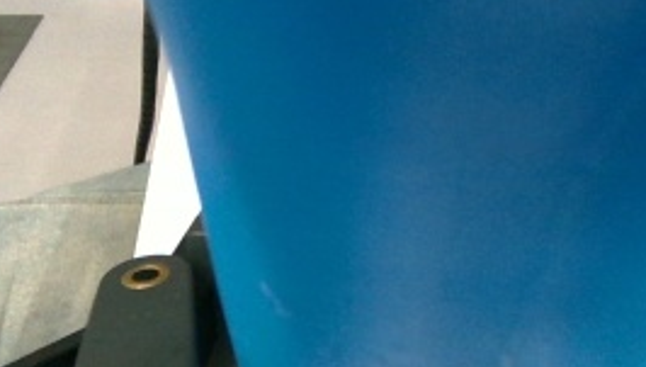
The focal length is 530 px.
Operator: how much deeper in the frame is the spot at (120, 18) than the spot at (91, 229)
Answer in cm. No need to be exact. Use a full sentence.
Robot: The distance from the camera to the spot at (120, 18) minus the distance to the spot at (91, 229) comes out to 108 cm.
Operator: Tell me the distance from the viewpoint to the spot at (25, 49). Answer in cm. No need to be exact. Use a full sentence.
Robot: The z-distance from the camera to the spot at (25, 49) is 137 cm.
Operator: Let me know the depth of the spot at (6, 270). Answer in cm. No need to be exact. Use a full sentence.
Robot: The spot at (6, 270) appears at a camera distance of 37 cm.
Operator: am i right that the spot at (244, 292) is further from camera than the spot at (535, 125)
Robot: yep
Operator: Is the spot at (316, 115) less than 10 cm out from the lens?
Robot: yep
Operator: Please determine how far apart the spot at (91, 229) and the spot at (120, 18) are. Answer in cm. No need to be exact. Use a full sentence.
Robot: The spot at (120, 18) lies at a distance from the spot at (91, 229) of about 125 cm.
